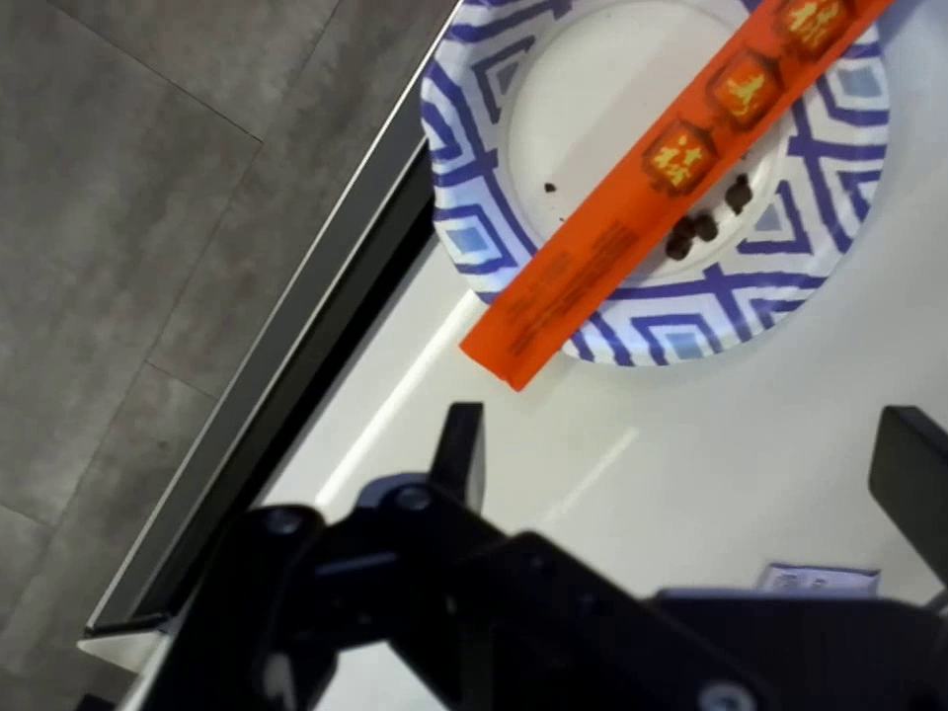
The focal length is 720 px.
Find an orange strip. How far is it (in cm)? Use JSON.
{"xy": [797, 33], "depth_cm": 21.3}
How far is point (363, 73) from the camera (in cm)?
106.5
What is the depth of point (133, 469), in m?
1.372
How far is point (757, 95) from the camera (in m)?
0.221
